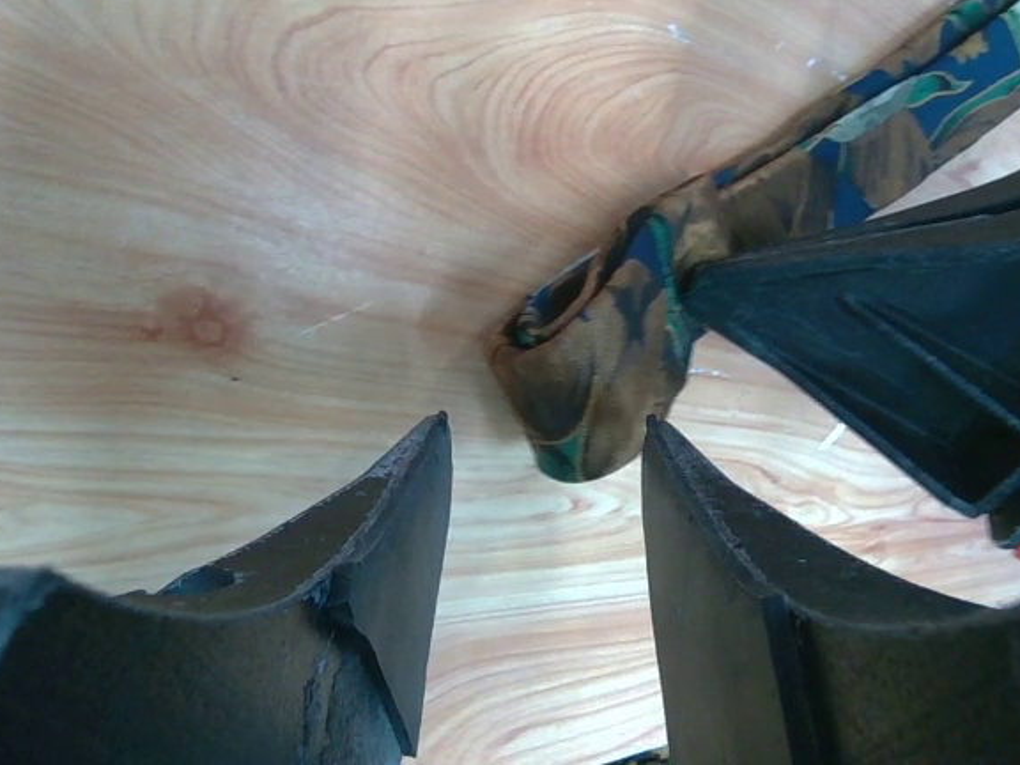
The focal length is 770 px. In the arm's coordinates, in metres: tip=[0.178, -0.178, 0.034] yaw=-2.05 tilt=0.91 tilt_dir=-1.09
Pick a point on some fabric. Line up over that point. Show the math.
Fabric: pixel (588, 349)
Where the gripper would land: (537, 432)
Error right in the image ≈ 0.008 m
Error up in the image ≈ 0.017 m
Image right, in the arm's axes = (cos(yaw), sin(yaw)) = (cos(-2.05), sin(-2.05)) = (-0.461, -0.887)
Image up, in the arm's axes = (-sin(yaw), cos(yaw)) = (0.887, -0.461)
Move = error right × image right + error up × image up = 0.008 × (-0.461, -0.887) + 0.017 × (0.887, -0.461) = (0.011, -0.015) m
New position = tip + move = (0.178, -0.178) + (0.011, -0.015) = (0.189, -0.193) m
Length of the move = √(0.011² + (-0.015)²) = 0.019 m
Lined up already (within 0.02 m)? 0.019 < 0.02, so yes
